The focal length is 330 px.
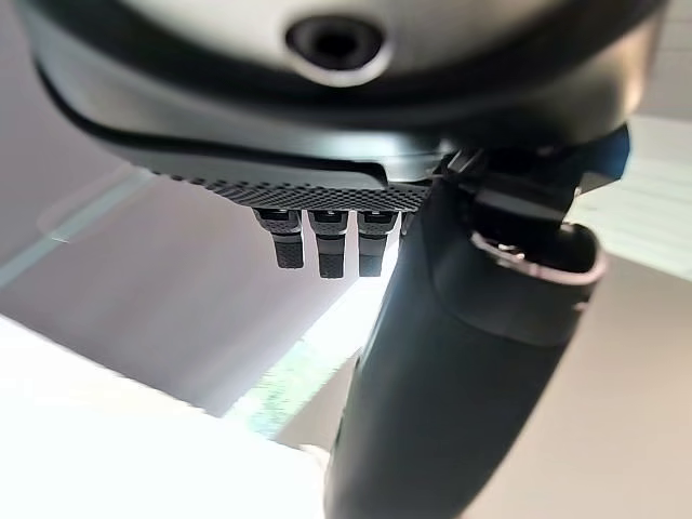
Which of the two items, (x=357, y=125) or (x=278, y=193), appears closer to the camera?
(x=357, y=125)

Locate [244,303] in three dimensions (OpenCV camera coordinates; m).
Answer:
(-0.300, 0.080, 0.840)

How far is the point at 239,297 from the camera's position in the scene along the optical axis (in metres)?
0.828

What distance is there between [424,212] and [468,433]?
0.155 feet

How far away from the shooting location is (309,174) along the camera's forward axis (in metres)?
0.065

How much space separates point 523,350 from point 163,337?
2.841 feet

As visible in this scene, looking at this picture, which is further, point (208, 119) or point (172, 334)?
point (172, 334)

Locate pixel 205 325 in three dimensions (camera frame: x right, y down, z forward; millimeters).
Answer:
(-384, 133, 808)

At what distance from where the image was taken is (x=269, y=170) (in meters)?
0.064

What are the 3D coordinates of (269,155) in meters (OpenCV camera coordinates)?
(-0.016, -0.021, 0.059)

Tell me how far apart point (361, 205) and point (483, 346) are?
4.7cm

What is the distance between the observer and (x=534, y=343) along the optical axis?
0.196 ft

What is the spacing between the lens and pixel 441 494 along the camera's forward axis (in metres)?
0.077

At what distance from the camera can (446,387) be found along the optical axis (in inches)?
2.61

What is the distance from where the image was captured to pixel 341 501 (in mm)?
89

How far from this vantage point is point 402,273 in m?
0.065

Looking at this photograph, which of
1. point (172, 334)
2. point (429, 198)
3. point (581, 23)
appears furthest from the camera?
point (172, 334)

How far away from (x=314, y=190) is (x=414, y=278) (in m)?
0.032

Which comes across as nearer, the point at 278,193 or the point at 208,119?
the point at 208,119

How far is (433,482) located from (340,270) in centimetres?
14.4

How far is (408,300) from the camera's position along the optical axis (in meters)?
0.064

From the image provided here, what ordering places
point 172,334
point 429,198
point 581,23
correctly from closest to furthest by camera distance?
point 581,23
point 429,198
point 172,334

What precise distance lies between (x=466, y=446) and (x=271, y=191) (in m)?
0.073
